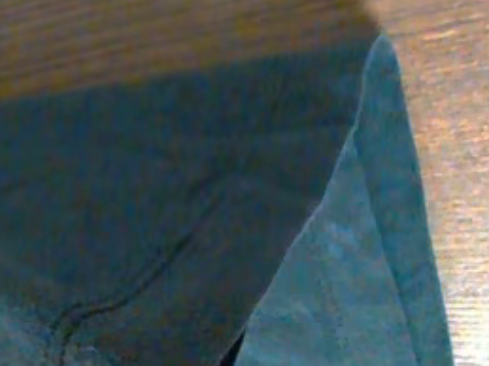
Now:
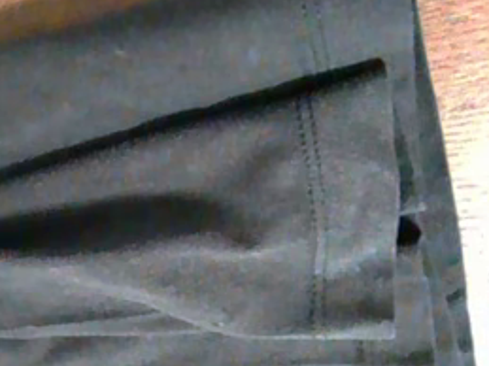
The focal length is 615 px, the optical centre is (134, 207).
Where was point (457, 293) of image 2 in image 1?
out of view
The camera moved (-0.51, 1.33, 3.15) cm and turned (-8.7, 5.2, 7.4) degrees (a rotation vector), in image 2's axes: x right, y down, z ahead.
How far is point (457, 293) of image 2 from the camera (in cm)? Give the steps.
Same point in image 1: out of view, so can't triangulate
Depth by eye ≈ 19.4 cm
